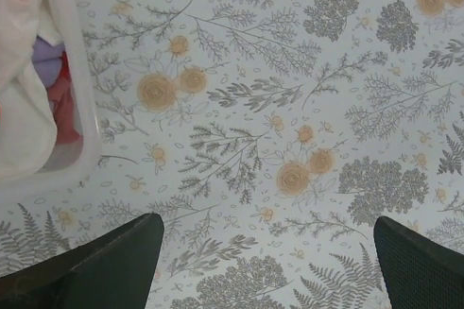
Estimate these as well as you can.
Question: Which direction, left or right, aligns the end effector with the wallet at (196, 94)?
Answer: Can't see any wallet.

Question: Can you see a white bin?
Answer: Yes.

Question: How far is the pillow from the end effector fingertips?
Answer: Not in view.

